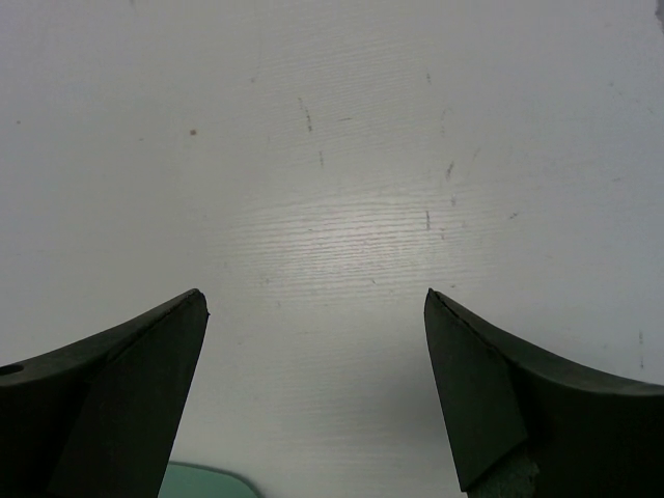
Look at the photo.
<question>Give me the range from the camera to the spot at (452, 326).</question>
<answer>0.119 m</answer>
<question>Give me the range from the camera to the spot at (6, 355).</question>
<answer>0.400 m</answer>
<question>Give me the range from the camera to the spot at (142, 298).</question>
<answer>0.372 m</answer>
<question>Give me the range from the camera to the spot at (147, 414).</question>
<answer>0.102 m</answer>
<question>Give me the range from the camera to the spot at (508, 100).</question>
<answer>0.318 m</answer>
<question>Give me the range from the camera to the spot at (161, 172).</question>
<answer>0.380 m</answer>
